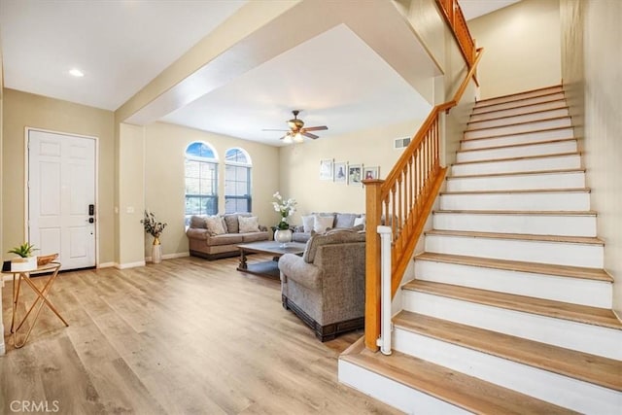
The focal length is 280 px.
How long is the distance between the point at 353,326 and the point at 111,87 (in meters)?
4.83

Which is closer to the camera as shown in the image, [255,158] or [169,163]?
[169,163]

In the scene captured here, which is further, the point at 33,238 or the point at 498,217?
the point at 33,238

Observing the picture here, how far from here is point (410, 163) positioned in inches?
94.4

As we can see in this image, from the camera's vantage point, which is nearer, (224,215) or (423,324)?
(423,324)

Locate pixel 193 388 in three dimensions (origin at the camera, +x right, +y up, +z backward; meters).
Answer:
(-0.77, -1.19, -1.85)

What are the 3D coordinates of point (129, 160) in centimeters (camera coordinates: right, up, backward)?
(-346, 89, -535)

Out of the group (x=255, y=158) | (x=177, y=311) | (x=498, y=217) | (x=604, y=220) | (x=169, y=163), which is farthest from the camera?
(x=255, y=158)

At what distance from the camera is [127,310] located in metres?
3.19

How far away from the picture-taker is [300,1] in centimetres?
198

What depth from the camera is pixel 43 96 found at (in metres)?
4.63

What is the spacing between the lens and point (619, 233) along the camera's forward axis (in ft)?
5.07

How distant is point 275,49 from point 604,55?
2.42 meters

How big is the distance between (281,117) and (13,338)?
16.0ft

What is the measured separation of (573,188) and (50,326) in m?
5.05

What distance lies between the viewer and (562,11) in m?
3.66

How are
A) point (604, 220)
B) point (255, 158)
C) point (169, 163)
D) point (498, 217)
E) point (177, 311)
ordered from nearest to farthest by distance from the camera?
point (604, 220) → point (498, 217) → point (177, 311) → point (169, 163) → point (255, 158)

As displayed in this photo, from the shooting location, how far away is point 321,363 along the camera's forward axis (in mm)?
2127

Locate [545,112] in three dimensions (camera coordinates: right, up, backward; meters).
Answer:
(2.98, 1.21, -3.56)

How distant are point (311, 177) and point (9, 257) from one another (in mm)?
6124

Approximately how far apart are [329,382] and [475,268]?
133 cm

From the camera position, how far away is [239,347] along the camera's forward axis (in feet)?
7.78

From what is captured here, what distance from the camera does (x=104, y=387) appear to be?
185 centimetres
